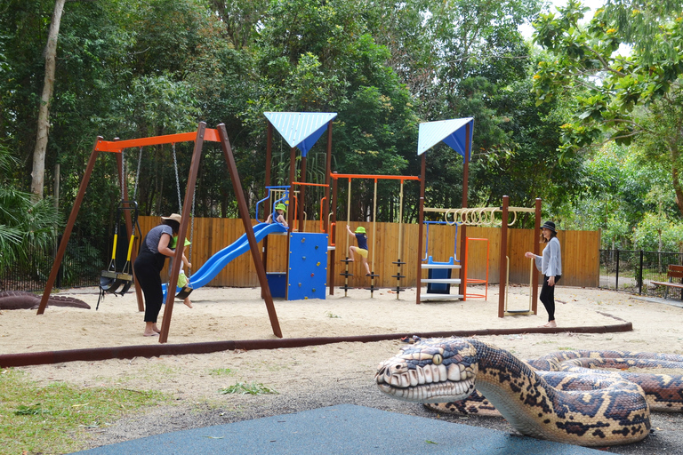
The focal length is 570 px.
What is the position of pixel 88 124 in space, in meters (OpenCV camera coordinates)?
(-7.08, -2.87, 16.06)

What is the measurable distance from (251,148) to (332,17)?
539cm

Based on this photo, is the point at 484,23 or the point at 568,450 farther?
the point at 484,23

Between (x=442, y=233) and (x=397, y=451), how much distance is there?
51.0 feet

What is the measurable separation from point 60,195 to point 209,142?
17.8 feet

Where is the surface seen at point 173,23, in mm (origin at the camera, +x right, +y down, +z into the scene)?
(-5578, -6791, 19109)

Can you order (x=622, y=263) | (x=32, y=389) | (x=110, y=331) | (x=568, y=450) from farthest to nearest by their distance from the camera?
(x=622, y=263), (x=110, y=331), (x=32, y=389), (x=568, y=450)

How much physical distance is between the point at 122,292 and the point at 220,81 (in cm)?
1324

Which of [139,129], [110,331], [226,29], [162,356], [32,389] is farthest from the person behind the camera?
[226,29]

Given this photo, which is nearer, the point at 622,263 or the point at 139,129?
the point at 139,129

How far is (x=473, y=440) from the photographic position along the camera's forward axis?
139 inches

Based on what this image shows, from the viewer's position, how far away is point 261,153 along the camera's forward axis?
21062mm

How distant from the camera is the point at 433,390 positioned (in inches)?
104

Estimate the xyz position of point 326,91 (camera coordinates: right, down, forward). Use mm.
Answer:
(-496, -4587, 19422)

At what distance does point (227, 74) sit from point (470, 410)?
60.4 ft

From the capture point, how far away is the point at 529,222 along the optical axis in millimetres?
25578

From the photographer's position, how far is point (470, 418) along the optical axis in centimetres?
428

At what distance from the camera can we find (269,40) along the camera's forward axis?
19938 millimetres

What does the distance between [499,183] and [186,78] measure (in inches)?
503

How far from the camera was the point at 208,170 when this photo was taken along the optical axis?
22031mm

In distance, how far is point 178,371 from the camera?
572cm

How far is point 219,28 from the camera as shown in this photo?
20438 millimetres

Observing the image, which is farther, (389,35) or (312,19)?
(389,35)
